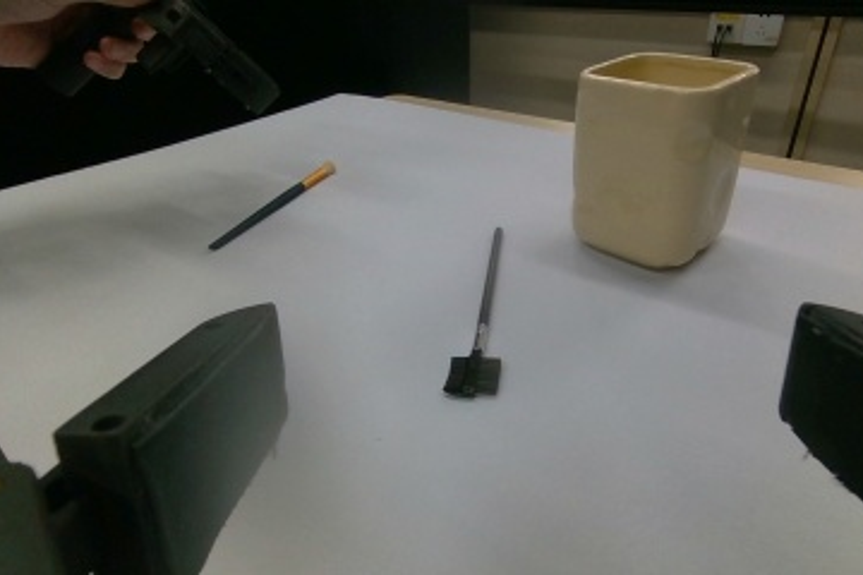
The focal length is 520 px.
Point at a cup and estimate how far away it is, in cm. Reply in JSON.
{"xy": [660, 154], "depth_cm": 27.7}
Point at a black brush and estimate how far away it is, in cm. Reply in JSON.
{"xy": [480, 312], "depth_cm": 29.1}
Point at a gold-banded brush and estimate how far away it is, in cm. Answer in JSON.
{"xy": [272, 204], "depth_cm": 42.4}
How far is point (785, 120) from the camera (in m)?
1.367
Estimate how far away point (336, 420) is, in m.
0.234
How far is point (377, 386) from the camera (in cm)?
25.0
